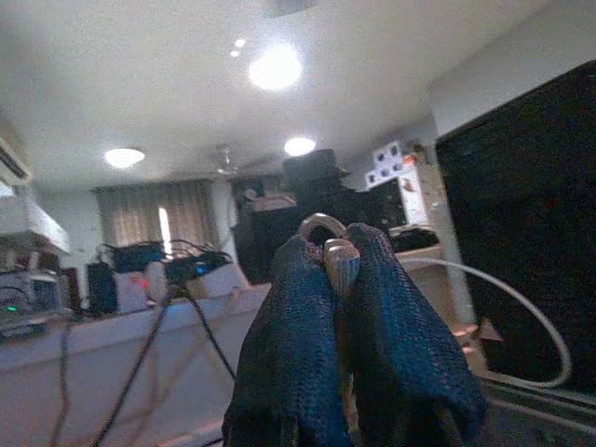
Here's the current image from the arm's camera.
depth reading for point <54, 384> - 47.5 cm
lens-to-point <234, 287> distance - 56.8 cm
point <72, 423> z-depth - 47.3 cm
